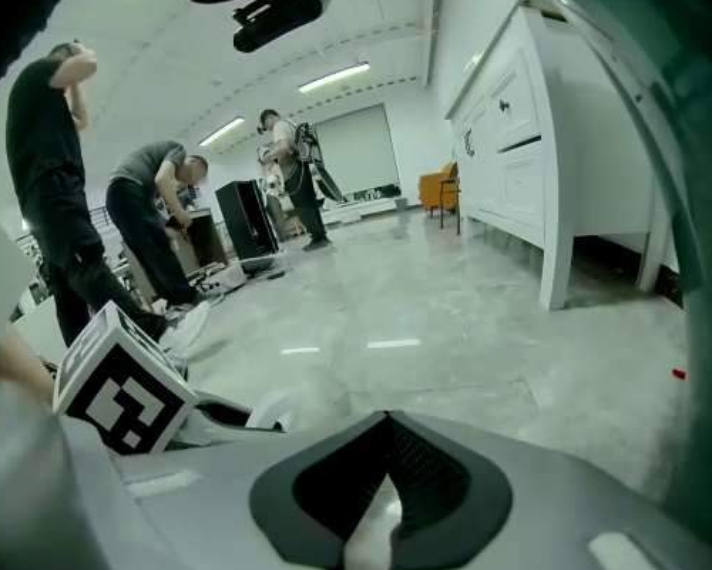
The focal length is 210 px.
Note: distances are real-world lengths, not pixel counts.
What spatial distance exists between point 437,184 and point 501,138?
1.971 meters

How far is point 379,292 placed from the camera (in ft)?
2.606

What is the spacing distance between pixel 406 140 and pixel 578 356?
480.3 centimetres

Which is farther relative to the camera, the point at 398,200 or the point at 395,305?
the point at 398,200

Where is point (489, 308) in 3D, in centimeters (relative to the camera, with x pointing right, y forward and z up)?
(35.8, 51.0, -5.9)

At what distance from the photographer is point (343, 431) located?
8.4cm

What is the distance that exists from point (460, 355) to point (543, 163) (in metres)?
0.480

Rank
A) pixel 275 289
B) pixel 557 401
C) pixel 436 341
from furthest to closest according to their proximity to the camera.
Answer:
pixel 275 289, pixel 436 341, pixel 557 401

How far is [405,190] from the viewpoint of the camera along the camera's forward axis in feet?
14.328

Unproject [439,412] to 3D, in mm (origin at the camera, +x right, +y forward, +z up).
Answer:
(129, 291, -204)

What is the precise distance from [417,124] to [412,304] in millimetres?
4594

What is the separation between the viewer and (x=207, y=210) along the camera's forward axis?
1892mm

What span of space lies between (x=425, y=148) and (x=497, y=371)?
4.738 meters

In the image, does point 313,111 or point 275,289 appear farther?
point 313,111

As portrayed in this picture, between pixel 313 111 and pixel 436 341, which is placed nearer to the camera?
pixel 436 341

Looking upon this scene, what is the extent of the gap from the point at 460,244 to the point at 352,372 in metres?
1.042

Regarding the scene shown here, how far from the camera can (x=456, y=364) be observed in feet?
1.228

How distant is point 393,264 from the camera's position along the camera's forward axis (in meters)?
1.083

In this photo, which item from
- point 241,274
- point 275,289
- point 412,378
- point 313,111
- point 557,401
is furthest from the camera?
point 313,111

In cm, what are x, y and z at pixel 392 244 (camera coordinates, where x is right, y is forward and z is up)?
(26.0, 155.2, 30.0)

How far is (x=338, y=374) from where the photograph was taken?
0.450 metres

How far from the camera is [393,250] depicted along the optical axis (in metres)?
1.365

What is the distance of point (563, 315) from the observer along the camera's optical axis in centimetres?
38.3
